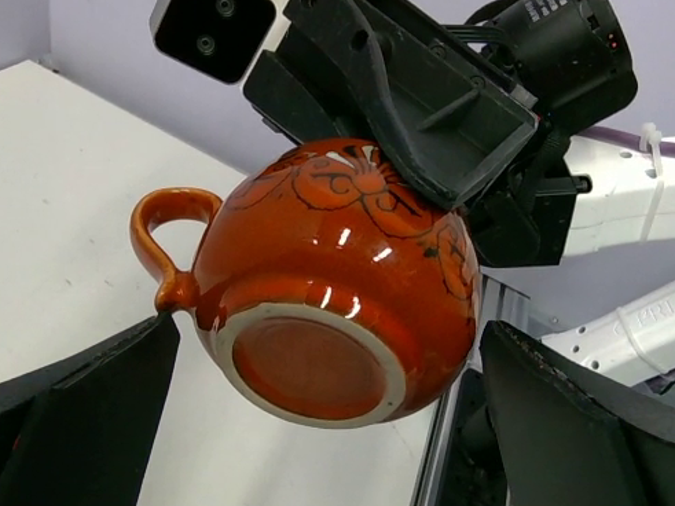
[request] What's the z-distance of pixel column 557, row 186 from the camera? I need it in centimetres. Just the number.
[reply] 29.6
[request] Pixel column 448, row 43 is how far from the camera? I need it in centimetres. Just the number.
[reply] 20.1
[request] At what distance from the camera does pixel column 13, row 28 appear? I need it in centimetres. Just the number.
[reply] 71.9
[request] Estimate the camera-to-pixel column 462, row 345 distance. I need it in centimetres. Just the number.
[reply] 13.5
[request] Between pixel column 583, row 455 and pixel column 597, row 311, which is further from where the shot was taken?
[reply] pixel column 597, row 311
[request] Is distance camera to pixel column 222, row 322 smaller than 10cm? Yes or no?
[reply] no
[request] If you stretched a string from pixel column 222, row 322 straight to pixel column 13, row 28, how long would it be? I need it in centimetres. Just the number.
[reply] 77.5
